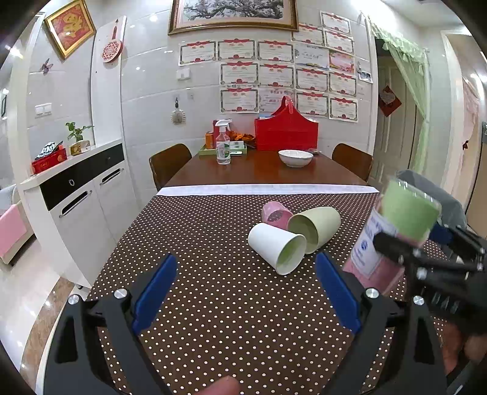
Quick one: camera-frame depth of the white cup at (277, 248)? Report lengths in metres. Roughly 0.28 m
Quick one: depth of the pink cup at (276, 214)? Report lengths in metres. Roughly 0.37 m
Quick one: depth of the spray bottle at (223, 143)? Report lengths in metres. Roughly 0.85 m
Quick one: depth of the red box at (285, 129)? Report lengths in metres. Roughly 1.11 m
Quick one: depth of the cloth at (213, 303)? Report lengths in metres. Roughly 0.25 m
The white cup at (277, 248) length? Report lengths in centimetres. Roughly 11 cm
